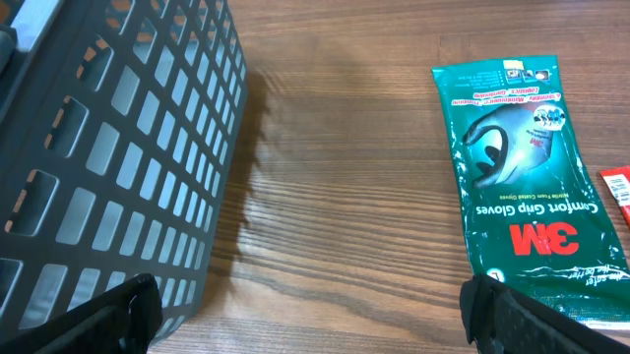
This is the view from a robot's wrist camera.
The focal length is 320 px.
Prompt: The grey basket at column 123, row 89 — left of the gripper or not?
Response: yes

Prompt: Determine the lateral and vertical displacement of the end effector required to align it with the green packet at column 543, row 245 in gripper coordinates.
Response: You'd move 21.7cm to the right and 11.8cm down.

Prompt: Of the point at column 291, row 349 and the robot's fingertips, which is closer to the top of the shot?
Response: The robot's fingertips are closer to the top edge than the point at column 291, row 349.

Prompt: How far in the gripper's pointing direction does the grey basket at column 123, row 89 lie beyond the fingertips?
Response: About 11.0cm along the axis.

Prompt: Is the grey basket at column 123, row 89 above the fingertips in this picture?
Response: Yes.

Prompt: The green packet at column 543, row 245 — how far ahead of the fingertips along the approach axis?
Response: Still 17.2cm.

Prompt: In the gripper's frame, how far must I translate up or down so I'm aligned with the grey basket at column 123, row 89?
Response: Go 3.8cm up.

